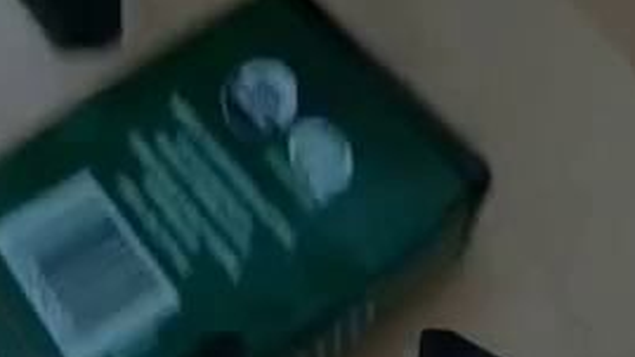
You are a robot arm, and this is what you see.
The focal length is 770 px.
Q1. Ranking the point at <381, 46> and the point at <192, 261> by distance from the camera, which comes out farther?
A1. the point at <381, 46>

Q2. Compared with the point at <272, 209>, is the point at <440, 315> farther from the camera?
A2. yep

Q3. how far away is the point at <69, 223> from the camera in this shot
A3. roughly 12.1 centimeters

Q4. What is the Euclidean distance between the point at <381, 46> and the point at <192, 261>?
A4. roughly 7.6 centimeters

Q5. Tell me the distance from the viewpoint to the point at <128, 124>.
A5. roughly 13.0 centimeters

Q6. what depth is the point at <206, 131> at
A6. roughly 12.9 centimeters

Q7. need distance the point at <206, 131> to the point at <69, 223>
A7. roughly 2.7 centimeters

